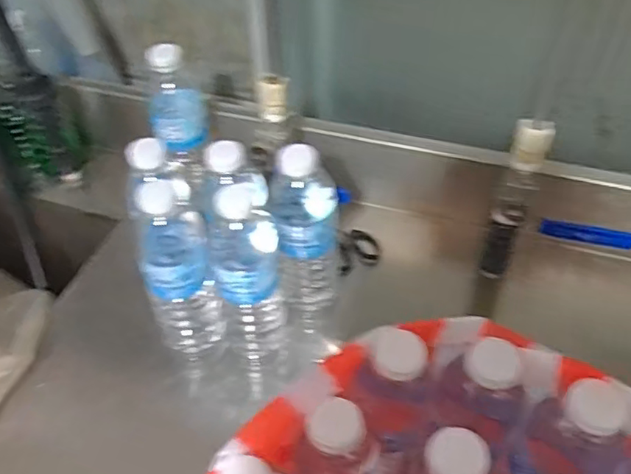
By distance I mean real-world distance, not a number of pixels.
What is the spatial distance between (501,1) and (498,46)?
49 millimetres

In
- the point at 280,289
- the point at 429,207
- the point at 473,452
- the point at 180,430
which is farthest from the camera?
the point at 429,207

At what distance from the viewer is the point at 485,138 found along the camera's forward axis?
74.5cm

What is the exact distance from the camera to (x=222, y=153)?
0.508 meters

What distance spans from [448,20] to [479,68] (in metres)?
0.068

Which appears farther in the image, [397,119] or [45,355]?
[397,119]

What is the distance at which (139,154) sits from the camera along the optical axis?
0.525m

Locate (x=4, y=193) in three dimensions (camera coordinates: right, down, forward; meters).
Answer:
(-0.449, -0.063, 0.839)

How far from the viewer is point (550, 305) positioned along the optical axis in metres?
0.732

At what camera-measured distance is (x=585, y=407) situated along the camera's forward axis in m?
0.344

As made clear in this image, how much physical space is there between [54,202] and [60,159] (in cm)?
7.3

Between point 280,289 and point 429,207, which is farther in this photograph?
point 429,207

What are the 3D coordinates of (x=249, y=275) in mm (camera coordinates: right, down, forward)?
(-57, 33, 508)

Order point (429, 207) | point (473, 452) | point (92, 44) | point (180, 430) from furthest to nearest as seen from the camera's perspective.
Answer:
point (92, 44)
point (429, 207)
point (180, 430)
point (473, 452)

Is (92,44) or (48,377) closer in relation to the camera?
(48,377)

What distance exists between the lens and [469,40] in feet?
2.330

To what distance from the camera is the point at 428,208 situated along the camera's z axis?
73.0 cm

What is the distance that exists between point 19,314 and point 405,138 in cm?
48.6

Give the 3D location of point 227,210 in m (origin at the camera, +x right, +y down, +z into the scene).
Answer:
(-0.070, -0.021, 0.471)

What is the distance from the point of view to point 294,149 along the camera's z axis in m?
0.504

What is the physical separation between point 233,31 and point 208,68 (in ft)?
0.213

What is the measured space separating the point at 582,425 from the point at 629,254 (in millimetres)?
390

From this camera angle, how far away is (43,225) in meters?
0.768
